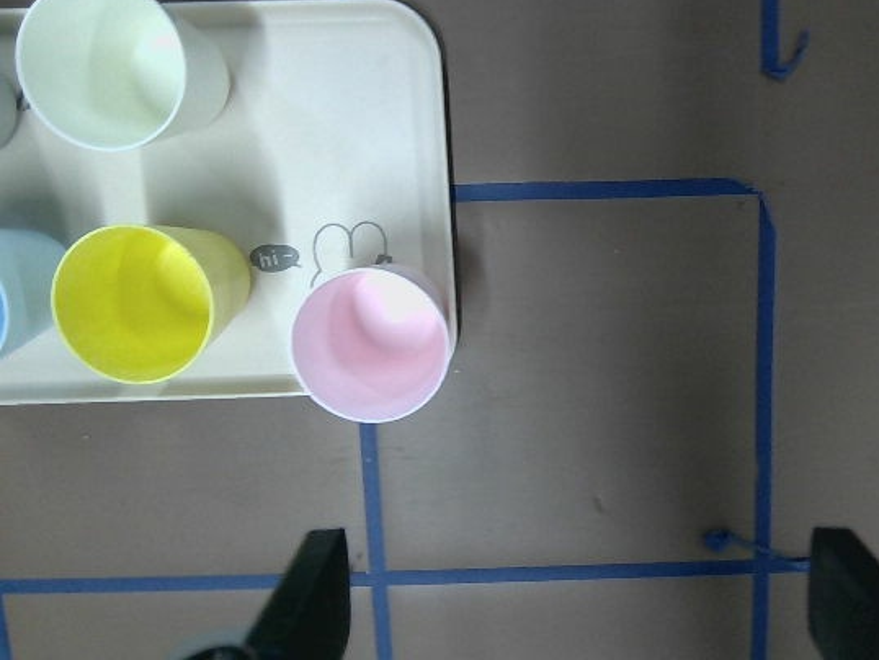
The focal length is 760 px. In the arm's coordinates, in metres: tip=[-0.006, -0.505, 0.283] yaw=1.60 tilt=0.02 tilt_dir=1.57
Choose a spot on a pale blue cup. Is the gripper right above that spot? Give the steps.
Pale blue cup: at (30, 255)
Where the gripper would land: (541, 313)
Offset right in the image ~ -0.266 m
Offset up in the image ~ 0.046 m
Image right, in the arm's axes = (cos(yaw), sin(yaw)) = (cos(1.60), sin(1.60)) = (-0.029, 1.000)
Image up, in the arm's axes = (-sin(yaw), cos(yaw)) = (-1.000, -0.029)
Move = offset right * image right + offset up * image up = -0.266 * (-0.029, 1.000) + 0.046 * (-1.000, -0.029) = (-0.038, -0.267) m
Goal = tip + move = (-0.006, -0.505) + (-0.038, -0.267) = (-0.044, -0.772) m
Length of the move = sqrt((-0.038)**2 + (-0.267)**2) = 0.270 m
Lined up (within 0.02 m)? 0.270 >= 0.02, so no
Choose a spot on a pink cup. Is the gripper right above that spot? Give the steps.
Pink cup: at (371, 345)
Where the gripper would land: (541, 313)
Offset right in the image ~ -0.099 m
Offset up in the image ~ -0.015 m
Image right, in the arm's axes = (cos(yaw), sin(yaw)) = (cos(1.60), sin(1.60)) = (-0.029, 1.000)
Image up, in the arm's axes = (-sin(yaw), cos(yaw)) = (-1.000, -0.029)
Move = offset right * image right + offset up * image up = -0.099 * (-0.029, 1.000) + (-0.015) * (-1.000, -0.029) = (0.018, -0.099) m
Goal = tip + move = (-0.006, -0.505) + (0.018, -0.099) = (0.012, -0.604) m
Length of the move = sqrt(0.018**2 + (-0.099)**2) = 0.101 m
Lined up (within 0.02 m)? 0.101 >= 0.02, so no
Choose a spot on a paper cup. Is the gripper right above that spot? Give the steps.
Paper cup: at (142, 296)
Where the gripper would land: (541, 313)
Offset right in the image ~ -0.218 m
Offset up in the image ~ 0.020 m
Image right, in the arm's axes = (cos(yaw), sin(yaw)) = (cos(1.60), sin(1.60)) = (-0.029, 1.000)
Image up, in the arm's axes = (-sin(yaw), cos(yaw)) = (-1.000, -0.029)
Move = offset right * image right + offset up * image up = -0.218 * (-0.029, 1.000) + 0.020 * (-1.000, -0.029) = (-0.014, -0.219) m
Goal = tip + move = (-0.006, -0.505) + (-0.014, -0.219) = (-0.020, -0.724) m
Length of the move = sqrt((-0.014)**2 + (-0.219)**2) = 0.219 m
Lined up (within 0.02 m)? 0.219 >= 0.02, so no
